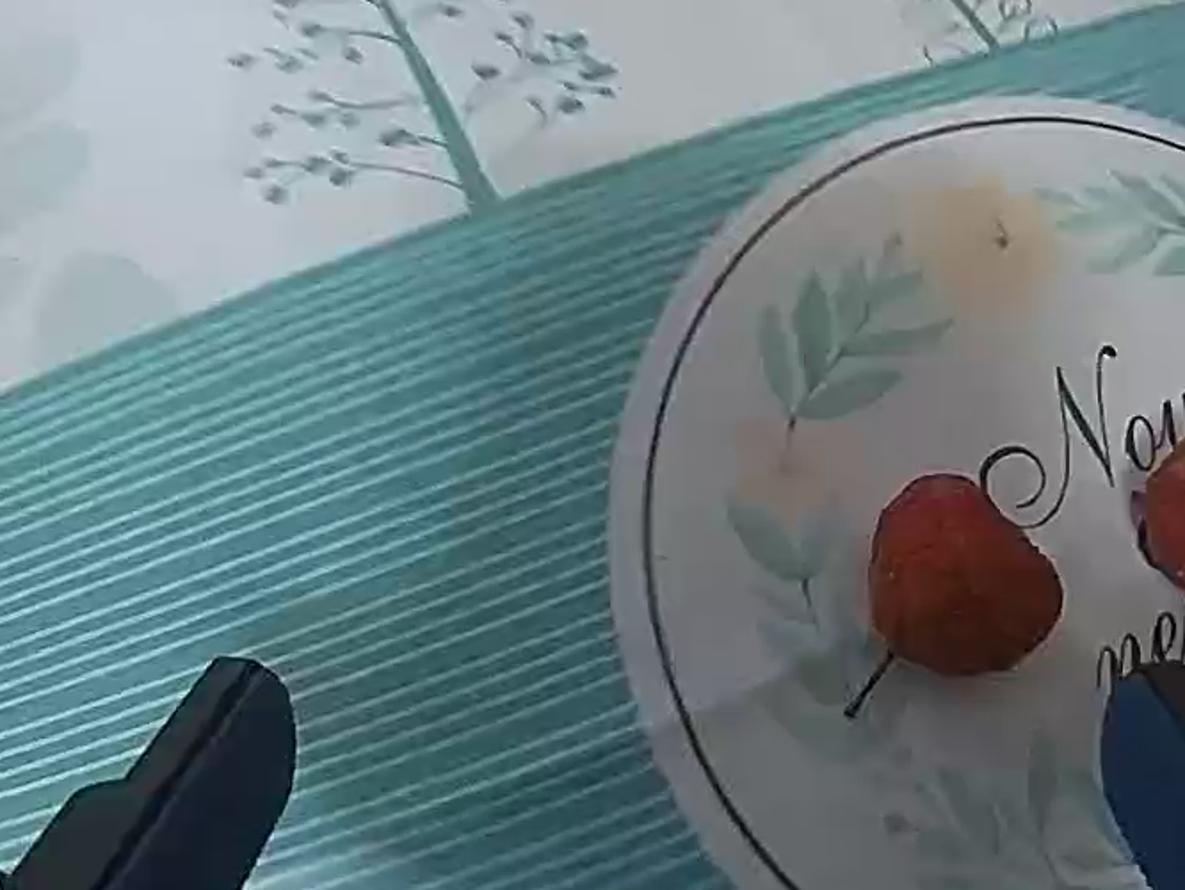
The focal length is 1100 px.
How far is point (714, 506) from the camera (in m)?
0.195
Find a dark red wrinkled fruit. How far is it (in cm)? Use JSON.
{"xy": [961, 597], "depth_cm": 16.2}
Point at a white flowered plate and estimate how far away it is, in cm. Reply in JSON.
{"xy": [1002, 291], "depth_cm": 21.7}
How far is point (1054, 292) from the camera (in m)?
0.217
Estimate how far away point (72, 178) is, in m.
0.223
